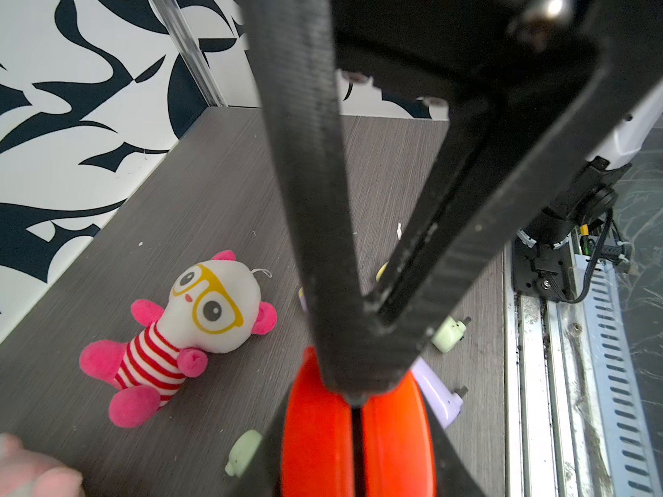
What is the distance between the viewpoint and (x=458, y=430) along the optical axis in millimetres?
70

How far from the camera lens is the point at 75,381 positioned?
0.409 metres

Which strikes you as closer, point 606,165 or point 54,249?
point 606,165

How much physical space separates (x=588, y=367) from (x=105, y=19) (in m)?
0.928

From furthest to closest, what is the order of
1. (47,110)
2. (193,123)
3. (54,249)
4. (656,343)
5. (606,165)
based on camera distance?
(193,123) → (54,249) → (47,110) → (656,343) → (606,165)

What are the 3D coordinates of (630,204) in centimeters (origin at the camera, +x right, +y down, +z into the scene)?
(45.4, -6.2, 38.8)

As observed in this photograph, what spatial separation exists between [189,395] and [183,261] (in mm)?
205

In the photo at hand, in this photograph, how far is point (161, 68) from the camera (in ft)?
2.146

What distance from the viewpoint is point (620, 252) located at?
35.5 cm

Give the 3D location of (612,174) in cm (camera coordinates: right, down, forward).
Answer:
(28.6, -7.0, 26.1)

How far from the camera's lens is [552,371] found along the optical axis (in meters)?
0.306

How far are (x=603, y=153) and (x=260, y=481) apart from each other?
1.148 ft

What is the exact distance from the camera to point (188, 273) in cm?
37.0

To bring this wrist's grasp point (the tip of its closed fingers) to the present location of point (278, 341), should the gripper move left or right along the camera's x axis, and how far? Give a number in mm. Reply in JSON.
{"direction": "left", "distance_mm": 76}

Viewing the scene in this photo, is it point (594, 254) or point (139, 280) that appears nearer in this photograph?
point (594, 254)

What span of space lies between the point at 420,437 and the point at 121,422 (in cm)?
35.2

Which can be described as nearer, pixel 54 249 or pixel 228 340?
pixel 228 340

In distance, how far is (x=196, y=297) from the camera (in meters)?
0.344

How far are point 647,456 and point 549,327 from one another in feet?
0.419

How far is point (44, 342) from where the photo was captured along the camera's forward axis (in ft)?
1.482

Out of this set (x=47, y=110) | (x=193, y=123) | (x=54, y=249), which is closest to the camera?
(x=47, y=110)

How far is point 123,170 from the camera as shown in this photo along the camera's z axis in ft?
2.020

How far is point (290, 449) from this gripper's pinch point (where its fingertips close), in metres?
0.039

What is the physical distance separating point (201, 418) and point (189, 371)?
0.065 meters

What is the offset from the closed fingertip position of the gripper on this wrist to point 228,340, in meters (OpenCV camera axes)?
(-0.127, 0.054, 0.246)

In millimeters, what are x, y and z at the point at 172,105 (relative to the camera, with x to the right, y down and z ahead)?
(-384, -326, 692)

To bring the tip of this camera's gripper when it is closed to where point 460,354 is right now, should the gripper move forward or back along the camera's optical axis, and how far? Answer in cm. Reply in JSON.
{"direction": "forward", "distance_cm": 23.8}
